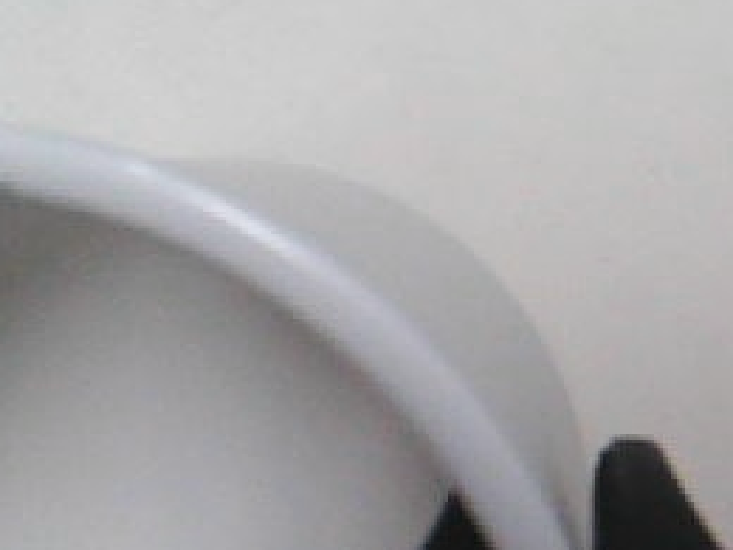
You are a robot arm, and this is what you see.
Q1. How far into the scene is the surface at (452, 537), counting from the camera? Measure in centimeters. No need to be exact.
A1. 10 centimeters

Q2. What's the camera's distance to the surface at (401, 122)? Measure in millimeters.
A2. 240 millimeters

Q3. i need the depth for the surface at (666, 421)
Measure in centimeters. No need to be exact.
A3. 24 centimeters

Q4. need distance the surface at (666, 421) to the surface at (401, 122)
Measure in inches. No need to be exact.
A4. 3 inches

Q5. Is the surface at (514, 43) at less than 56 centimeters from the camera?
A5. Yes

